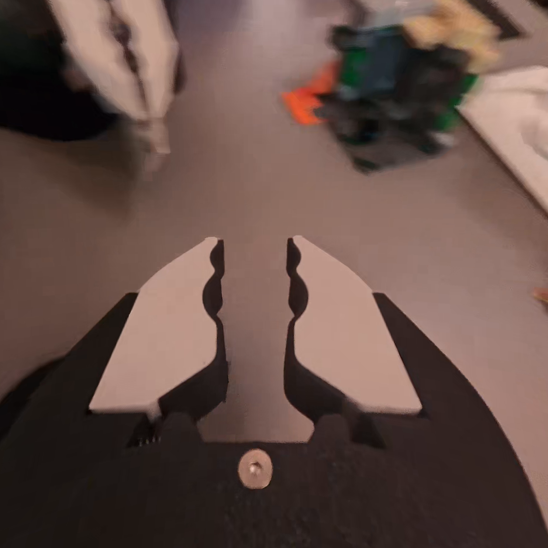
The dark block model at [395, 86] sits 32 cm from the camera.
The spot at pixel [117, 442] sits 6 cm from the camera.
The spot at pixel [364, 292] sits 10 cm from the camera.
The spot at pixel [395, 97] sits 33 cm from the camera.
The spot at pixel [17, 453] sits 5 cm from the camera.
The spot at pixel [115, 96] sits 16 cm from the camera.
